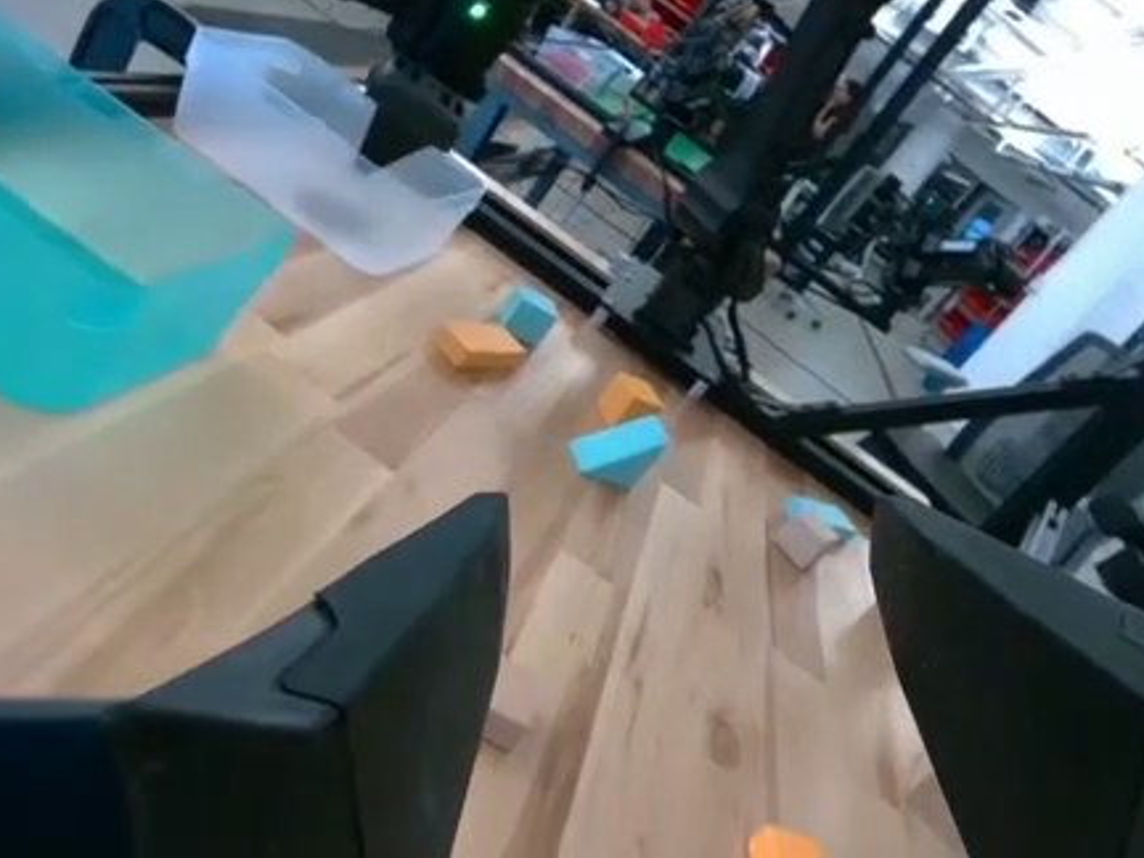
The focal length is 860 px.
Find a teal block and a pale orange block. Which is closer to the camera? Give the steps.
Teal block: pixel (613, 451), depth ≈ 52.2 cm
Pale orange block: pixel (520, 708), depth ≈ 31.6 cm
Depths: 31.6 < 52.2
Closer: pale orange block
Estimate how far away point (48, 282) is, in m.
0.277
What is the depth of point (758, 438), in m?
0.765
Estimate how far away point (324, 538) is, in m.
0.343
